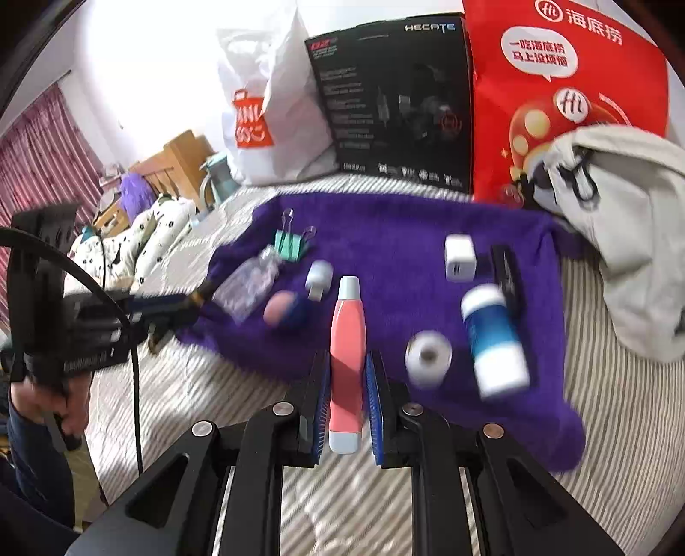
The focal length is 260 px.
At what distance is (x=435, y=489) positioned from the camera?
0.155 ft

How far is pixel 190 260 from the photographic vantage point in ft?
1.21

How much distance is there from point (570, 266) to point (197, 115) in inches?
39.89

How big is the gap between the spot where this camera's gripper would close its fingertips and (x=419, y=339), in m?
0.06

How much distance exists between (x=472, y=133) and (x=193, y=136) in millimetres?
870

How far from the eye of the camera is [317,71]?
26.5cm

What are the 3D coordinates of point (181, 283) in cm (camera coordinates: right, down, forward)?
(-24.8, -1.1, 33.6)

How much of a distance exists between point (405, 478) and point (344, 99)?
415 millimetres

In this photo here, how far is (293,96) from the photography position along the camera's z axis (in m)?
0.29

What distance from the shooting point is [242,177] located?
444 mm

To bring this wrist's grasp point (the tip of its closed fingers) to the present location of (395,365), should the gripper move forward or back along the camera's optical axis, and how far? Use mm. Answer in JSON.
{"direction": "forward", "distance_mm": 62}

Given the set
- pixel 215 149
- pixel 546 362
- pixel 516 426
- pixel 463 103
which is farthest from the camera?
pixel 215 149

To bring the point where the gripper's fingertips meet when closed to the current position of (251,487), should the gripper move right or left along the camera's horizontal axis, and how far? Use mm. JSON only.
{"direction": "left", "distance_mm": 24}

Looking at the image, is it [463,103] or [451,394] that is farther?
[463,103]

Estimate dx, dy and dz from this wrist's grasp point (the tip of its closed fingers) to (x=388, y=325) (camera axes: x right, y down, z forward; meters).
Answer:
(0.032, -0.008, 0.085)

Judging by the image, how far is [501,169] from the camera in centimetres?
23.2

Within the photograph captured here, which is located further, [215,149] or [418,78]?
[215,149]

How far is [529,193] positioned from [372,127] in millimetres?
216

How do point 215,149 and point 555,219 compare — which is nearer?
point 555,219

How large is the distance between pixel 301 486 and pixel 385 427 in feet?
0.44

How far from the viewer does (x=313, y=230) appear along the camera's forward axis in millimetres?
315

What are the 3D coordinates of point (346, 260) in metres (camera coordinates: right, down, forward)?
(-0.002, -0.031, 0.271)

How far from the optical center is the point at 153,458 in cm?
17.2

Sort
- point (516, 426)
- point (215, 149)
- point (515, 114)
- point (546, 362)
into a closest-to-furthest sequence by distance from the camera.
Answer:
point (516, 426)
point (546, 362)
point (515, 114)
point (215, 149)

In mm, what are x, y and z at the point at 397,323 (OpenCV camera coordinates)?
(40, 27, 213)

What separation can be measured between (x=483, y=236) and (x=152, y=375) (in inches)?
15.99

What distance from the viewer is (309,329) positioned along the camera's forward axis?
22.9 centimetres
